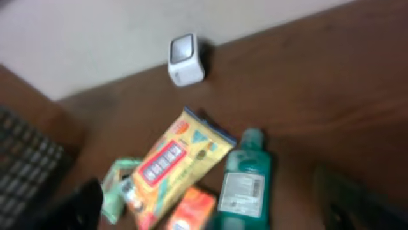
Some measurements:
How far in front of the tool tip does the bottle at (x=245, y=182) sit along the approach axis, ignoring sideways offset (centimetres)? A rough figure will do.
15 centimetres.
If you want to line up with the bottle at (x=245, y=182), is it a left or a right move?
Right.
